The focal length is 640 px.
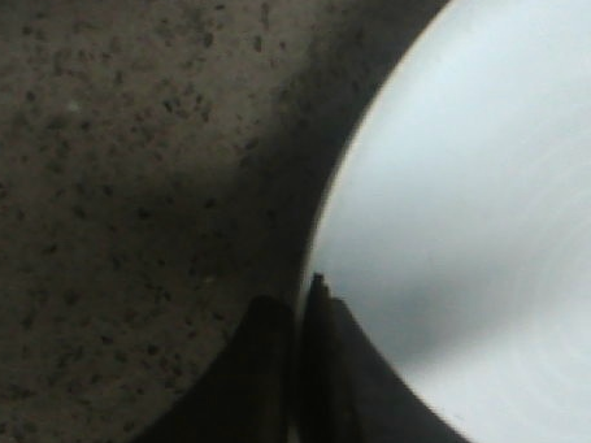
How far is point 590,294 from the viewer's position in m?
0.163

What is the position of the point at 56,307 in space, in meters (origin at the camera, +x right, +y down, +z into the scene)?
(-0.047, 0.017, 0.126)

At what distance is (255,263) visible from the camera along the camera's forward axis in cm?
13.8

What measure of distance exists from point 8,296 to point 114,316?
2.0 cm

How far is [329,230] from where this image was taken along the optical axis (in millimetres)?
134

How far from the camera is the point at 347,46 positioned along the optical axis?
14.0cm

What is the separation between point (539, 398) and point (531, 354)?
0.039 ft

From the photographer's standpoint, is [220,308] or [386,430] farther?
[220,308]

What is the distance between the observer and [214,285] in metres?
0.136

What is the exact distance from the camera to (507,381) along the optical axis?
157 millimetres

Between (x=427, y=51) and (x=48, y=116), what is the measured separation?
0.256ft

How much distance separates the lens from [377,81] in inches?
5.66

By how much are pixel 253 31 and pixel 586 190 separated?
0.090 meters

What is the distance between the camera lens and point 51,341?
126mm

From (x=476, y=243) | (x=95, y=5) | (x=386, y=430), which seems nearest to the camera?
(x=386, y=430)

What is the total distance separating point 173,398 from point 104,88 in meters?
0.065

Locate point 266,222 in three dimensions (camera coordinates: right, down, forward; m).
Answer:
(-0.006, 0.000, 0.138)

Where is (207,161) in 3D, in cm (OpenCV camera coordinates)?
(-1.8, -1.2, 13.3)

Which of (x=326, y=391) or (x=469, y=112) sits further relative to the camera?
(x=469, y=112)

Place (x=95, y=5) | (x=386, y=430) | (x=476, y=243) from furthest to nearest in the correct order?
(x=476, y=243), (x=95, y=5), (x=386, y=430)

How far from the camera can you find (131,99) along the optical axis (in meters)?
0.126
